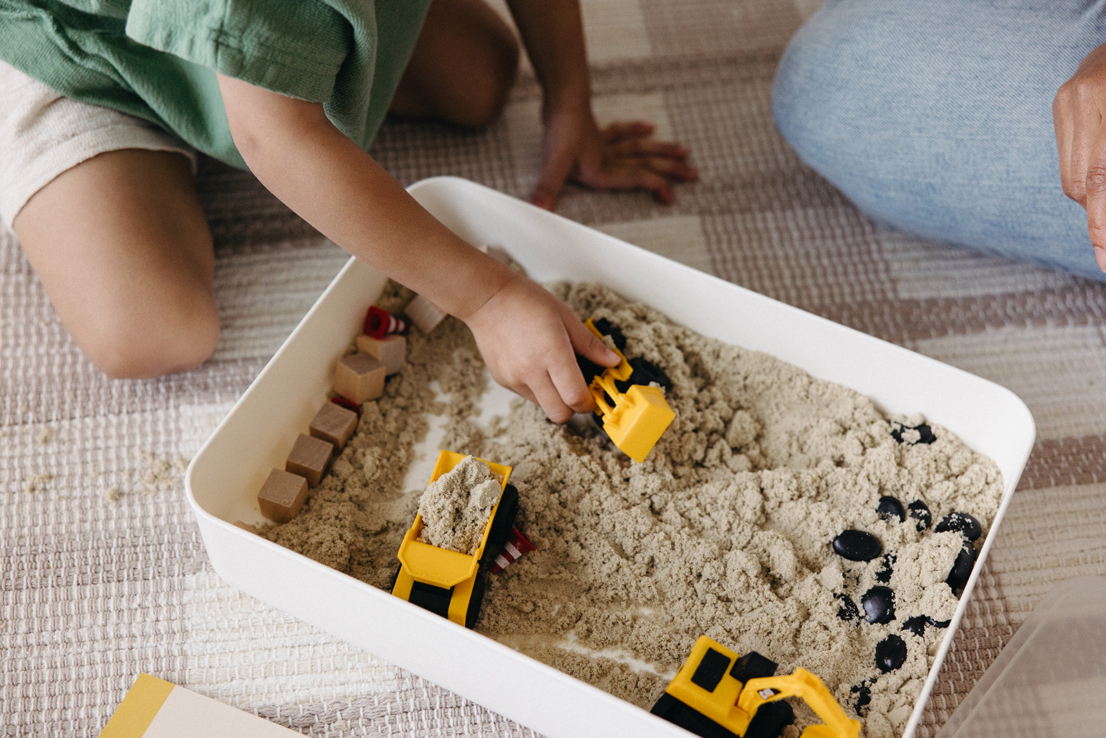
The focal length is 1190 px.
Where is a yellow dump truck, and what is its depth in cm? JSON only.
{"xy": [447, 566], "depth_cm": 61.3}
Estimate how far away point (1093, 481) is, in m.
0.750
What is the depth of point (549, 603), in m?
0.643
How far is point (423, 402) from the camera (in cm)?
72.6
